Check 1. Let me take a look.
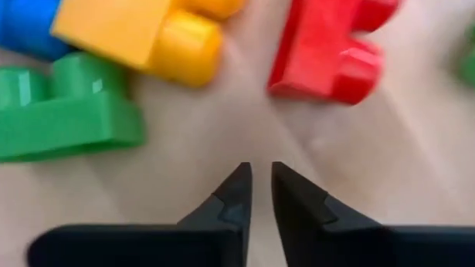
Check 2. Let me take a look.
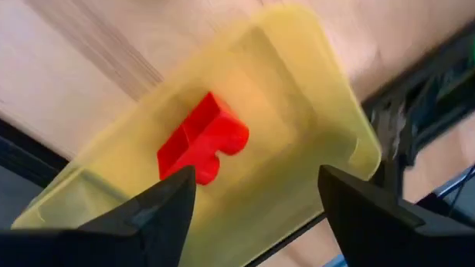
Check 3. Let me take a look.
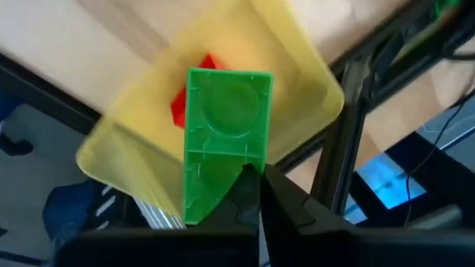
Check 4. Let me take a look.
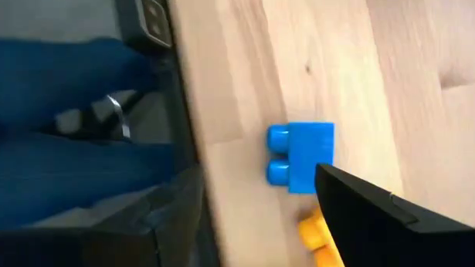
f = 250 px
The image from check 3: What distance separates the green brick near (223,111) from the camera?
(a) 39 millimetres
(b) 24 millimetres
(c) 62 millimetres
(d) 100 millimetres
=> d
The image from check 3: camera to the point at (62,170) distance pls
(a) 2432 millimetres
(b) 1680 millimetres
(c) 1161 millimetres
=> c
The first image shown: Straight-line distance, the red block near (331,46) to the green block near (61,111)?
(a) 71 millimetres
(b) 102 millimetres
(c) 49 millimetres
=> b
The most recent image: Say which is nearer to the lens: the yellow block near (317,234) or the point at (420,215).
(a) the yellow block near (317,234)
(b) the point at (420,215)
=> b
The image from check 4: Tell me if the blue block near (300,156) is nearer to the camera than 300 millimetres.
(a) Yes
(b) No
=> a
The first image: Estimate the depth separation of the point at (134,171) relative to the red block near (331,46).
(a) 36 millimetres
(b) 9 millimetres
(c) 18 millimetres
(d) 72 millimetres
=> a
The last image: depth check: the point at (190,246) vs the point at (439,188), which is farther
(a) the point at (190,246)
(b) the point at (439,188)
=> b
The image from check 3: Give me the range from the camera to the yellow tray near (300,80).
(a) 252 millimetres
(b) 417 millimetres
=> a
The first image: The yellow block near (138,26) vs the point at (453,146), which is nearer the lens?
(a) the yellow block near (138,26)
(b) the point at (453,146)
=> a
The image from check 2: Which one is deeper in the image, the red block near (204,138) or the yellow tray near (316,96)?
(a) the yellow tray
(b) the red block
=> a
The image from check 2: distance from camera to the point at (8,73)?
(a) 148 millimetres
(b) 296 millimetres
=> a
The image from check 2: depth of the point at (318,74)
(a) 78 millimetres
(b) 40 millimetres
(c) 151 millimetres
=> c
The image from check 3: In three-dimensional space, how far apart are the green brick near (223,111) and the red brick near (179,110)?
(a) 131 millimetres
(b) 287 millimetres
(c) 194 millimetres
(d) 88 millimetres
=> a
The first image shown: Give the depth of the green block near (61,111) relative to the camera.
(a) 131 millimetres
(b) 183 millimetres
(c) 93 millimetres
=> c
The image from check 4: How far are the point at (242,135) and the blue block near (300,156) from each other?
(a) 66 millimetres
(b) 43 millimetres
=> a
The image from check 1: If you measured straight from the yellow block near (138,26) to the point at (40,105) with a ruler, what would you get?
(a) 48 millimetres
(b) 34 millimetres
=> a
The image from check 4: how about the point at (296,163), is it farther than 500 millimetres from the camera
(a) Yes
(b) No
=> b
